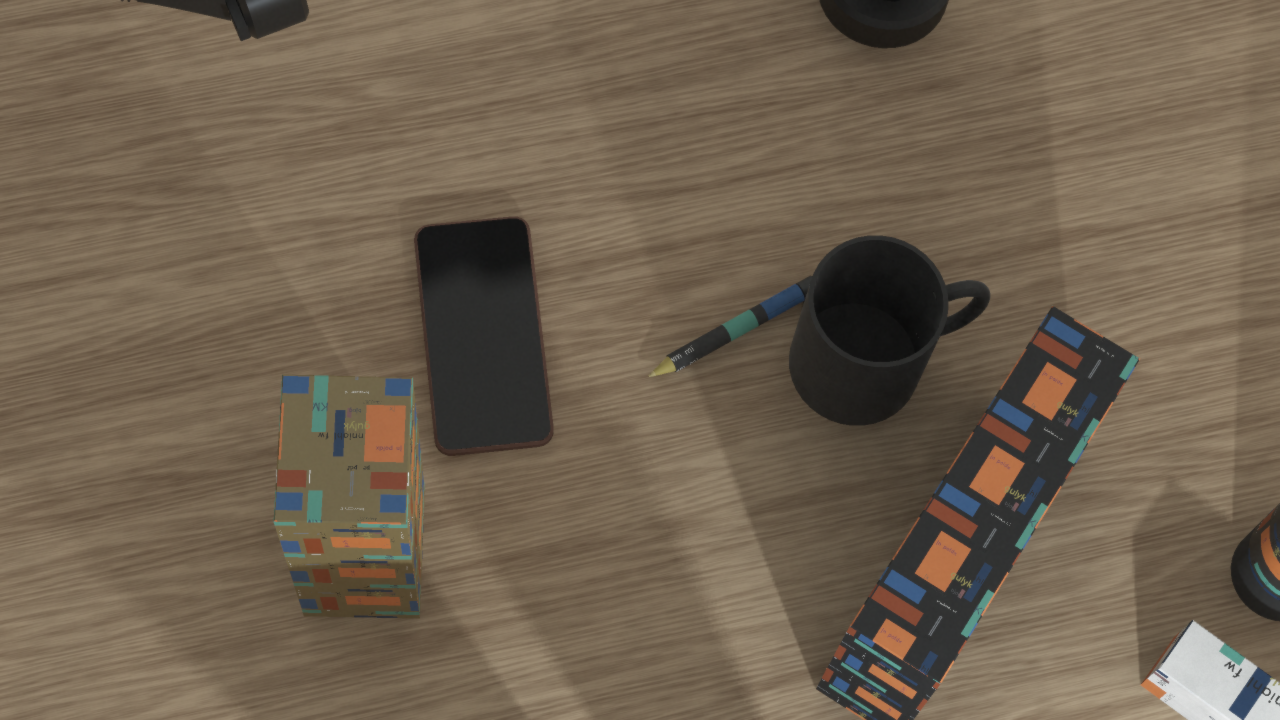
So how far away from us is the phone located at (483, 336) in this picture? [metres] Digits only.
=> 1.59
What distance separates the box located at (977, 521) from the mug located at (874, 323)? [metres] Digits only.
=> 0.24
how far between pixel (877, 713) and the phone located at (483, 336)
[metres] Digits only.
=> 0.34
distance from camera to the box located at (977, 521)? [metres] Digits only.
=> 1.40
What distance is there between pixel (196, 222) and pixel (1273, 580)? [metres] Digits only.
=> 0.69
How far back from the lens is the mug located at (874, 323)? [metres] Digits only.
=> 1.61
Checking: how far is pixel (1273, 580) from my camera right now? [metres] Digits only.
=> 1.50
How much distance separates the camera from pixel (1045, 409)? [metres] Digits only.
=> 1.42
